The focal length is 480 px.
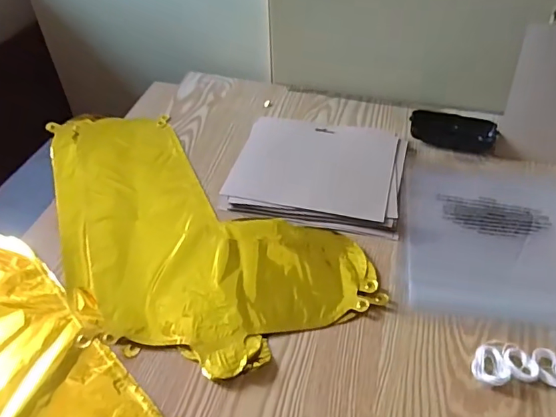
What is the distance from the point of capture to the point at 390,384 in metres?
0.408

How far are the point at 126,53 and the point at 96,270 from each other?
66.8 centimetres

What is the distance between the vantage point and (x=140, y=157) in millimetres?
640

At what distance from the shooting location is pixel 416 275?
1.626 ft

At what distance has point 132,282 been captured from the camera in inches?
19.18

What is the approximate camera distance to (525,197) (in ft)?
1.883

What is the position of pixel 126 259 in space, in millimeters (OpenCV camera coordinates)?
(-160, 54, 509)

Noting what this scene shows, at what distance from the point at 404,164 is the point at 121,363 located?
1.333 ft

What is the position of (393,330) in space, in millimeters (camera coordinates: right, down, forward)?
(107, 113, 446)

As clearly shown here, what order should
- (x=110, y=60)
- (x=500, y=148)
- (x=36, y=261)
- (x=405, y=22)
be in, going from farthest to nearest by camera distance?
1. (x=110, y=60)
2. (x=405, y=22)
3. (x=500, y=148)
4. (x=36, y=261)

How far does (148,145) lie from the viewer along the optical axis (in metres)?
0.659

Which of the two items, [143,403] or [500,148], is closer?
[143,403]

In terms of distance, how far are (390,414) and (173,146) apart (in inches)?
17.30

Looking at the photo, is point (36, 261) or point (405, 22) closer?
point (36, 261)

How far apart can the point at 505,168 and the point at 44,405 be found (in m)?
0.584

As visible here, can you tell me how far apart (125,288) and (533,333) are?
15.37 inches

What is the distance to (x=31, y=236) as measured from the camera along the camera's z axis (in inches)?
21.43

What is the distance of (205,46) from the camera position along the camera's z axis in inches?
42.42

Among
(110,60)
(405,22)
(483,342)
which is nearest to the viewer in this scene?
(483,342)

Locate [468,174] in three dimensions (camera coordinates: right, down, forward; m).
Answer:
(0.245, -0.044, 0.616)

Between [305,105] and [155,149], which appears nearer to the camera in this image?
[155,149]

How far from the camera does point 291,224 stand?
21.61 inches

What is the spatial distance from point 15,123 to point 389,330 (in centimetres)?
105.7
